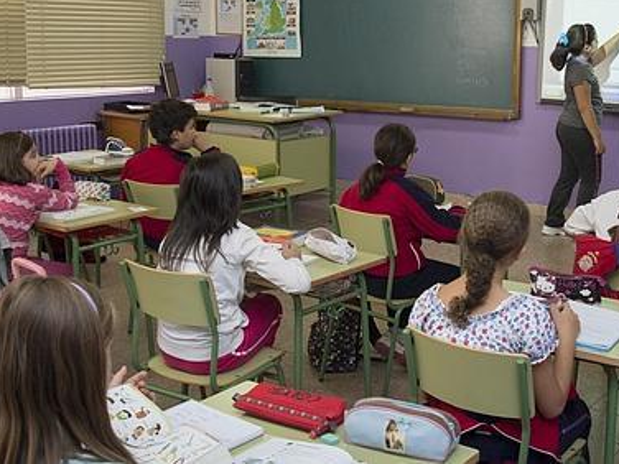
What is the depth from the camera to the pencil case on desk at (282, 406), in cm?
201.8
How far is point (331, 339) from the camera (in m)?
4.148
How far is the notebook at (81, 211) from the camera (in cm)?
412.9
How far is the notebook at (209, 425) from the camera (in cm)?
196.7
